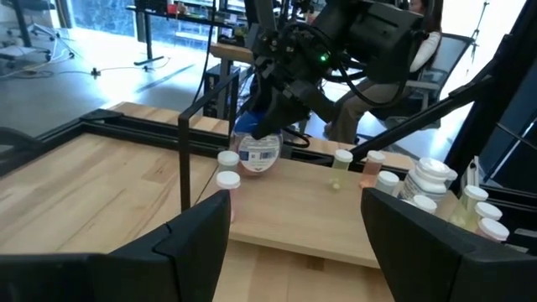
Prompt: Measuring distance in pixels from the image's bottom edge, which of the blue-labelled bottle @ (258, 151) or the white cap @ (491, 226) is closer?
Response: The white cap

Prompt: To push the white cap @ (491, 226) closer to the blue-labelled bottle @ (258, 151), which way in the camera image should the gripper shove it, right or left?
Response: Left

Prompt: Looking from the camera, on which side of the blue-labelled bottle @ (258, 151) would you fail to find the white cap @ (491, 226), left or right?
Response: Left

